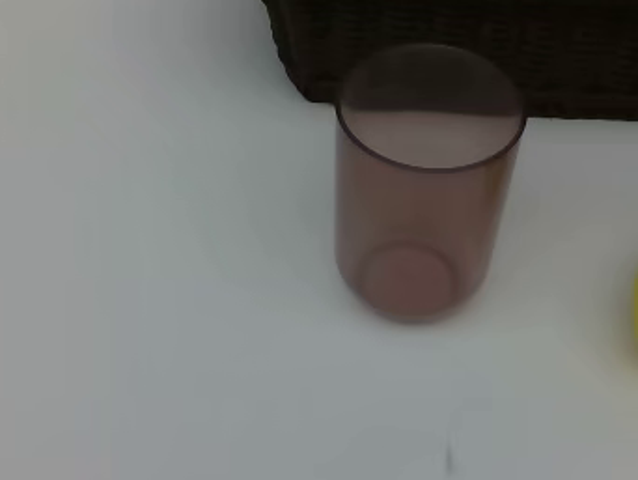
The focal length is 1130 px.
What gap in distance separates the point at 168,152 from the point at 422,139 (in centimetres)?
16.1

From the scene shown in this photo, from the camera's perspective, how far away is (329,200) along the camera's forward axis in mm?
500

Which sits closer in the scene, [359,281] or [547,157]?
[359,281]

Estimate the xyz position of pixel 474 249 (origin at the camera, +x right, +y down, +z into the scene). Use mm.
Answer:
(59, 4, 425)

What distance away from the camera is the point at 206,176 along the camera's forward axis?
19.99 inches

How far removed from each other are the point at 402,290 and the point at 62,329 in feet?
0.446

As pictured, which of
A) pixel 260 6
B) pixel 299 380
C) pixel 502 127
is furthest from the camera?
pixel 260 6

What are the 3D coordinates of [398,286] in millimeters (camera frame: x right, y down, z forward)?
(31, 18, 434)

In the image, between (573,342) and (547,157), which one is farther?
(547,157)

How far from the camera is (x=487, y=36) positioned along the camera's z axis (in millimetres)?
489

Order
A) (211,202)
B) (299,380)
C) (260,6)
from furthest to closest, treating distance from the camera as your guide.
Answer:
(260,6) > (211,202) > (299,380)

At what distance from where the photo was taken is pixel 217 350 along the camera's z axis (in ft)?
1.460

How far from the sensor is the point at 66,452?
41.4 centimetres

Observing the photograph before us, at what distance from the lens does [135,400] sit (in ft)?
1.408

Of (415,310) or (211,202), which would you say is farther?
(211,202)

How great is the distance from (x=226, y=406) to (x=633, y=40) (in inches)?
9.12

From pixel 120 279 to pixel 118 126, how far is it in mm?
93

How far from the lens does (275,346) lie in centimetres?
44.7

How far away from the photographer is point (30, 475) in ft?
1.337

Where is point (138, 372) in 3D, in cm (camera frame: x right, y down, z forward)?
(-7.0, 5.1, 43.8)

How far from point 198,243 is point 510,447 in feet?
0.514

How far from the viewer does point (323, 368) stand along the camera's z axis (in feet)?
1.446

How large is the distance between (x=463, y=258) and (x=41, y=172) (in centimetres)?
20.0
